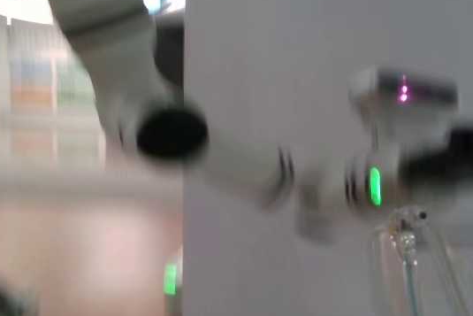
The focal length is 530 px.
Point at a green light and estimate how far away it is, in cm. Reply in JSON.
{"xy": [171, 273], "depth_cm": 210.9}
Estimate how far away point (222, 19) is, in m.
0.706
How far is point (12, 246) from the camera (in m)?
2.841
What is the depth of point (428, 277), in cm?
66.4
